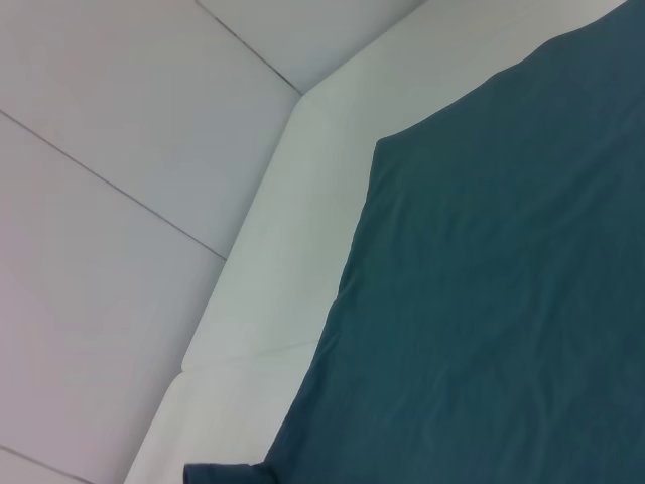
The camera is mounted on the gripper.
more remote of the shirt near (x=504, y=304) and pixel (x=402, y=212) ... pixel (x=402, y=212)
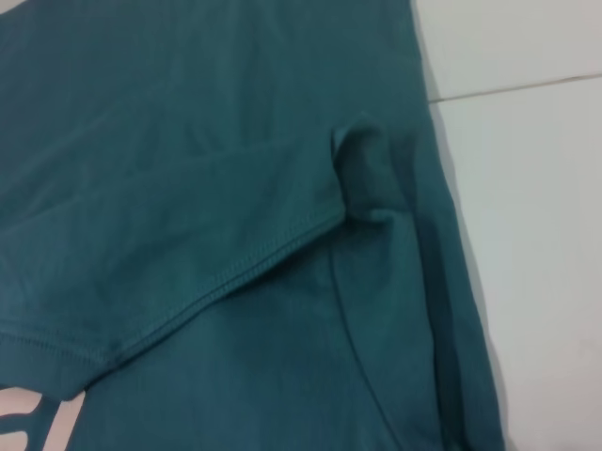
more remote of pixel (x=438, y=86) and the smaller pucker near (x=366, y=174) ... pixel (x=438, y=86)
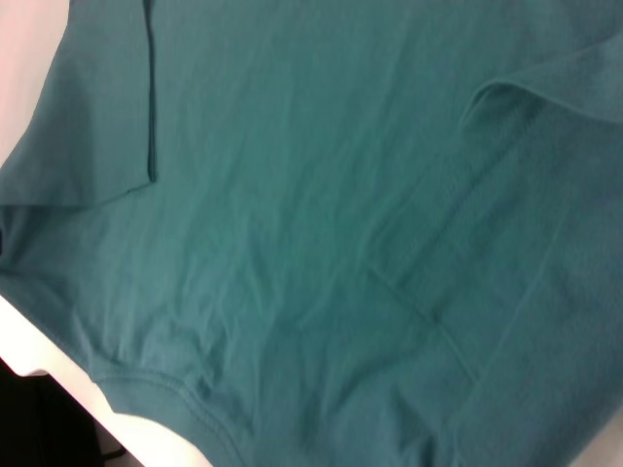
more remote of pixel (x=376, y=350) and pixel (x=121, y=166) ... pixel (x=121, y=166)
